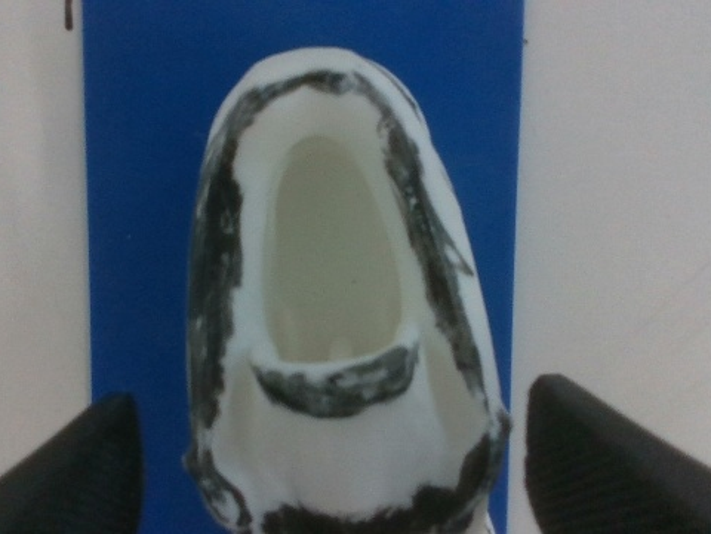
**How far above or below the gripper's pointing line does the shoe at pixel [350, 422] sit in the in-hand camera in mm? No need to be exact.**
up 13 mm

